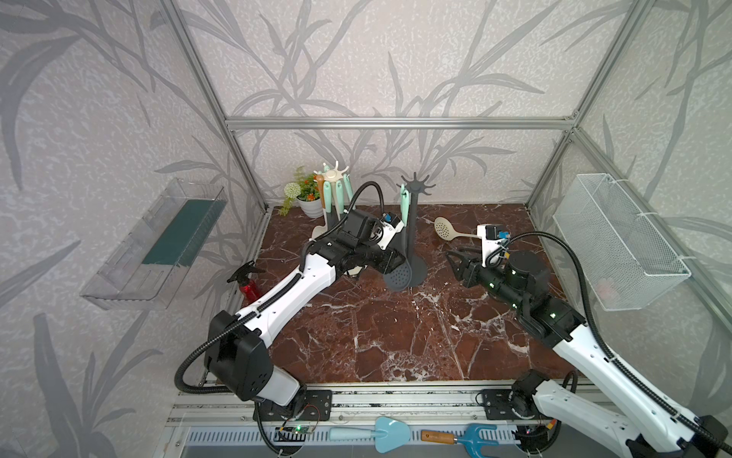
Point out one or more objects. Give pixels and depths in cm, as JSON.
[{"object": "cream skimmer wooden handle", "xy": [320, 178], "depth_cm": 72.7}, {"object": "white pot with flowers", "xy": [309, 203], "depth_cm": 109.7}, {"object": "blue garden fork wooden handle", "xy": [472, 429], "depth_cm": 69.9}, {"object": "aluminium base rail", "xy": [419, 403], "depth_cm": 76.4}, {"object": "cream utensil rack", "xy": [334, 175], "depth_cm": 74.3}]
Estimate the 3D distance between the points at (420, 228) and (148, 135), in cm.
88.5
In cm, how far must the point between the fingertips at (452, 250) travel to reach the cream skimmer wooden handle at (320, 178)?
38.3
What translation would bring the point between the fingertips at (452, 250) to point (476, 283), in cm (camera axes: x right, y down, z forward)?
3.8, 7.0, -6.6
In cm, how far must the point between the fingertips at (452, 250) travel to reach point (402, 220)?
14.8
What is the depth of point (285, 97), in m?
0.913
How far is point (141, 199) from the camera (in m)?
0.660
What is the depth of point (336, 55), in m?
0.818
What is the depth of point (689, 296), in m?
0.629
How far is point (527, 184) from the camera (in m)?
1.191
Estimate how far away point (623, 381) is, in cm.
43.1
